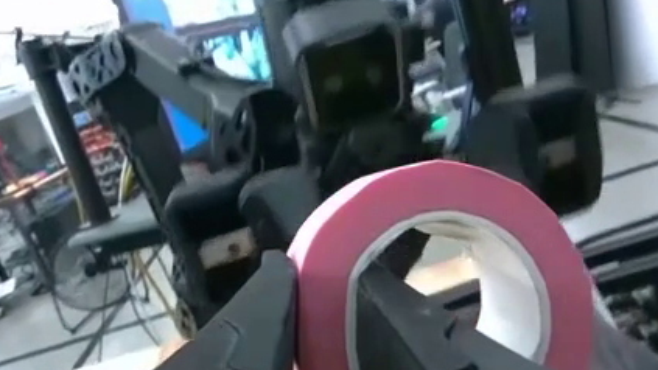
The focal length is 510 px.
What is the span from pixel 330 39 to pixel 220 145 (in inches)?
6.48

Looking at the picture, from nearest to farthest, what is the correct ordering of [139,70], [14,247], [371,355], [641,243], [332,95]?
[371,355] < [332,95] < [139,70] < [641,243] < [14,247]

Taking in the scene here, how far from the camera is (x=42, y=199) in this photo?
3741 mm

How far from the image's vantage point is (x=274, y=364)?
2.46 inches

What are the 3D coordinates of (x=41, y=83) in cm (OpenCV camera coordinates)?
(-56.4, -20.0, 93.2)

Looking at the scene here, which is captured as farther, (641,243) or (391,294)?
(641,243)

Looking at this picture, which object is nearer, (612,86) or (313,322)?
(313,322)

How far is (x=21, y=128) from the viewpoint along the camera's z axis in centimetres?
420.0

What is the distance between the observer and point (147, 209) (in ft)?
3.242

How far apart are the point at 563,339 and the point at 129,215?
0.978 m

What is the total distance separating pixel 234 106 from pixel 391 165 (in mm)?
156

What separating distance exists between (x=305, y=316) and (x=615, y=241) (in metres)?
0.633

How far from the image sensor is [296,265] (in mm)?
100

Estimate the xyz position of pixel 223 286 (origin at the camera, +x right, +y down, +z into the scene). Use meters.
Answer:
(-0.048, 0.046, 0.225)

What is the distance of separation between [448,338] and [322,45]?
166 millimetres

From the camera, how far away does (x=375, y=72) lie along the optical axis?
224mm

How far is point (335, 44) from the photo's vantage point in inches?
8.48

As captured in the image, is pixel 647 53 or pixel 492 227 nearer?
pixel 492 227

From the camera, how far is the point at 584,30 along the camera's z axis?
3.700 metres

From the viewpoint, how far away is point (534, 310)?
0.355ft

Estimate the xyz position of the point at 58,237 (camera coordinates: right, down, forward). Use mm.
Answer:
(-2068, 398, 3642)

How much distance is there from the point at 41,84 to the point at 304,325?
103.2cm

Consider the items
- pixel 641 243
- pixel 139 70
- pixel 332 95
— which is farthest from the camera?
pixel 641 243
